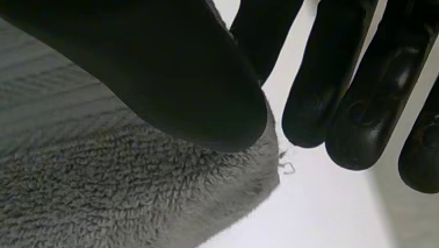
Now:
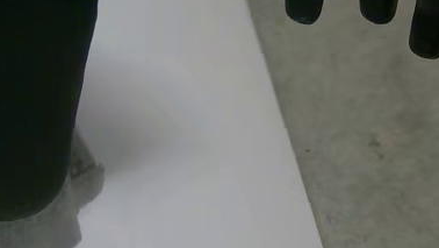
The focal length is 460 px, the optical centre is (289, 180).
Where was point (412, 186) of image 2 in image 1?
out of view
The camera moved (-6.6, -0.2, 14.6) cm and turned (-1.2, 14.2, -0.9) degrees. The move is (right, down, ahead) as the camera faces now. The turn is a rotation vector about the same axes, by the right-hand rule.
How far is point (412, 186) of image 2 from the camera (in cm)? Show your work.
Same point in image 1: out of view, so can't triangulate
Depth by eye ≈ 58.4 cm
